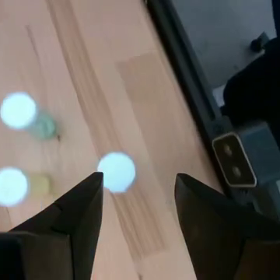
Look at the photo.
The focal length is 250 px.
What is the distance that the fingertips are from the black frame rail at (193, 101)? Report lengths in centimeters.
16.0 cm
